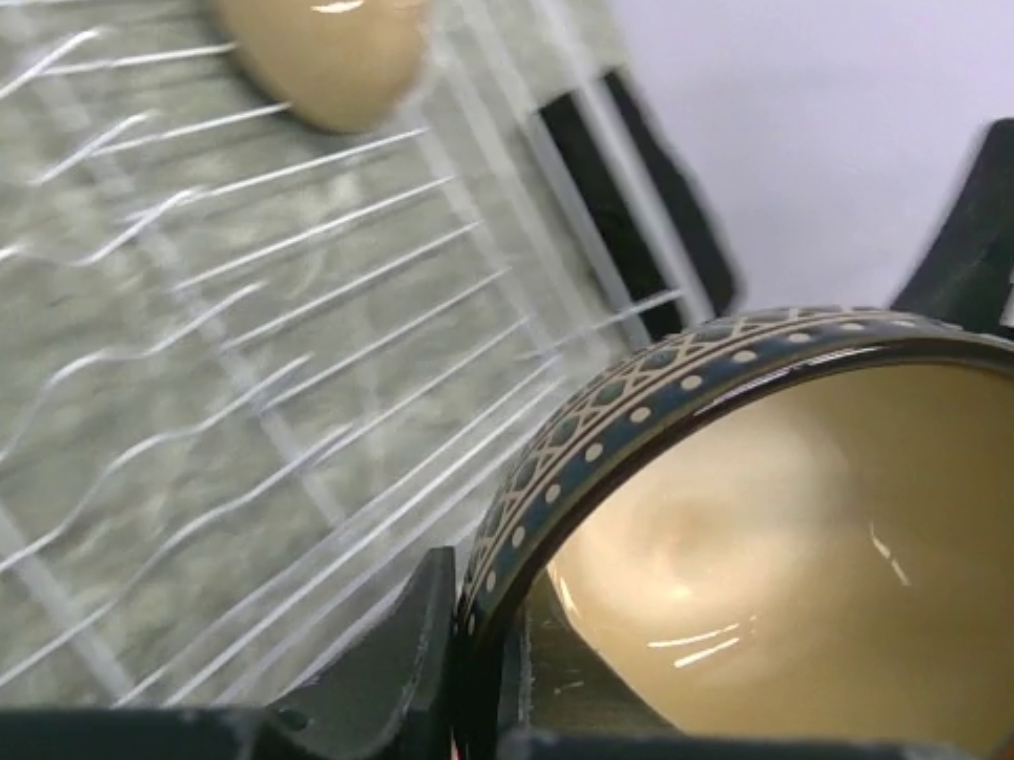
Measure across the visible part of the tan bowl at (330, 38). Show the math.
Actual size ≈ 9.0 cm
Opposite edges: (236, 48), (425, 48)
Size in pixels = 425 - 236 = 189 px
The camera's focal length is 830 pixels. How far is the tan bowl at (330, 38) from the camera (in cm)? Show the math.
Distance = focal length * actual size / size in pixels = 830 * 9.0 / 189 = 39.5 cm
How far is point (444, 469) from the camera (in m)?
0.447
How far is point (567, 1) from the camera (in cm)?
65.2
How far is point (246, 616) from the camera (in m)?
0.348
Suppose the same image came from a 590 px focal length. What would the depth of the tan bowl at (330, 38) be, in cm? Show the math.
Distance = focal length * actual size / size in pixels = 590 * 9.0 / 189 = 28.1 cm
